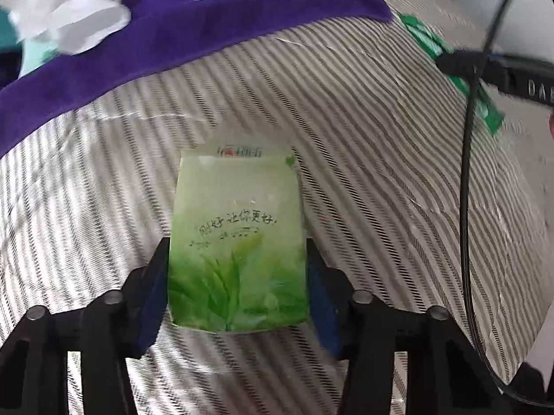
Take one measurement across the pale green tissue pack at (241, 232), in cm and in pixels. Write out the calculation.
Actual size: about 5.2 cm
Edges: (170, 235), (305, 230)
Apparent size = sqrt((305 - 170)^2 + (235 - 230)^2) = 135 px
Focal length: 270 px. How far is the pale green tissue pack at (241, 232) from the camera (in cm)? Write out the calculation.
Distance = focal length * actual size / apparent size = 270 * 5.2 / 135 = 10.4 cm
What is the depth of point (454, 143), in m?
0.152
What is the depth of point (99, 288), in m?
0.113
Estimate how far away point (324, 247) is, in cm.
12.4
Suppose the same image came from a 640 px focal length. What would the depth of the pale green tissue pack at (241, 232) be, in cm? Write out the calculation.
Distance = focal length * actual size / apparent size = 640 * 5.2 / 135 = 24.7 cm
